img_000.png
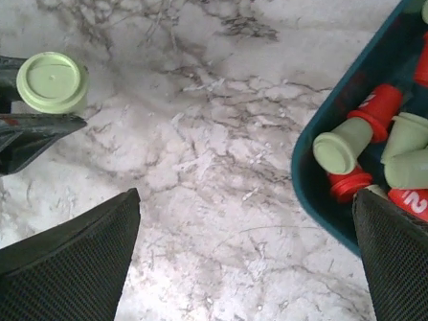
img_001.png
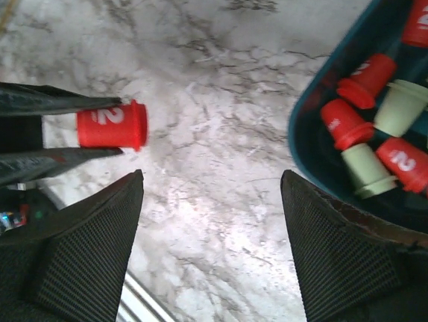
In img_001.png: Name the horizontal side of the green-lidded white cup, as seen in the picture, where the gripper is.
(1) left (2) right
1
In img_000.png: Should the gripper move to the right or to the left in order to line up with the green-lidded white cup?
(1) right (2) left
2
